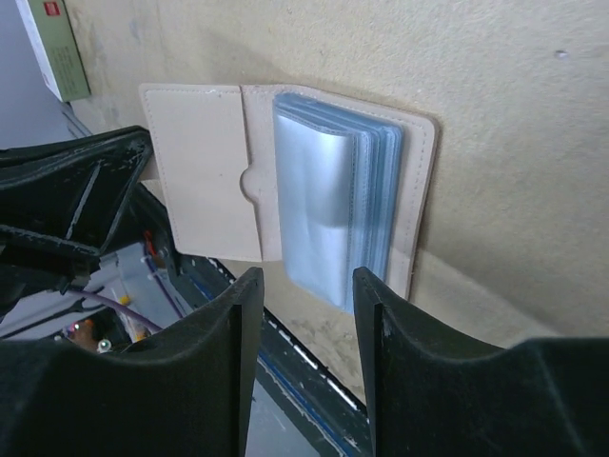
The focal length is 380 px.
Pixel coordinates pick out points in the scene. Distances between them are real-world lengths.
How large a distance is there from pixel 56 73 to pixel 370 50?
1.427 ft

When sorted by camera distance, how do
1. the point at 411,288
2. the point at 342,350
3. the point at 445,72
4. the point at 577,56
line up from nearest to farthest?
the point at 577,56 < the point at 445,72 < the point at 411,288 < the point at 342,350

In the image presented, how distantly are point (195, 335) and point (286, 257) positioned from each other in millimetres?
120

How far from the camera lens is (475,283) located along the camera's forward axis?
0.142 metres

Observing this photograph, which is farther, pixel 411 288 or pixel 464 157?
pixel 411 288

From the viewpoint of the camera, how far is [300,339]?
0.933 feet

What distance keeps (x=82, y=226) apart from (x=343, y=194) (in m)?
0.172

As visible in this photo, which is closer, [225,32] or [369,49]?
[369,49]

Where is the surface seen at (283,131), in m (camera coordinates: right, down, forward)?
(-0.012, -0.043, 0.159)

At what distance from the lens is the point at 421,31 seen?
0.391 feet

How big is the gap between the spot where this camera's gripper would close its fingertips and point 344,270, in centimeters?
2.6

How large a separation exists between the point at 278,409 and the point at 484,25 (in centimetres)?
36.4

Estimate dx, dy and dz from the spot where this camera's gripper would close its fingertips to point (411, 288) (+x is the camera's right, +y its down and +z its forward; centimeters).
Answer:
(4.7, 0.9, 2.1)

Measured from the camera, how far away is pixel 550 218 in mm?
112

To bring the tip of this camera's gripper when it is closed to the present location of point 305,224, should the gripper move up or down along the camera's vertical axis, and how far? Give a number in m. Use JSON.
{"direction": "up", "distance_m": 0.020}

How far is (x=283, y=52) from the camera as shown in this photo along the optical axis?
0.172 m

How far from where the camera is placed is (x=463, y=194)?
0.131m

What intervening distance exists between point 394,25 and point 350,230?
0.254 feet

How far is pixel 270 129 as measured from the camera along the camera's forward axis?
17.9cm

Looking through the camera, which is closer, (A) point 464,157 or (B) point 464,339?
(B) point 464,339

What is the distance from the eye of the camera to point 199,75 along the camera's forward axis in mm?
238

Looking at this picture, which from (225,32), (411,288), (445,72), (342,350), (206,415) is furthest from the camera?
(342,350)

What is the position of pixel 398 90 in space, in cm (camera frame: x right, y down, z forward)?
(3.2, -5.1, 13.4)

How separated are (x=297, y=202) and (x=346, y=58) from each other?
63mm

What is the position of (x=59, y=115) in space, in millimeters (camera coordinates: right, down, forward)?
(-417, -196, 613)

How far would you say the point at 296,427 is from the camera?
13.73 inches

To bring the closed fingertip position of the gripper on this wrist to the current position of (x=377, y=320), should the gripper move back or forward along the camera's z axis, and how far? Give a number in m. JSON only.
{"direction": "back", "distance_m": 0.056}
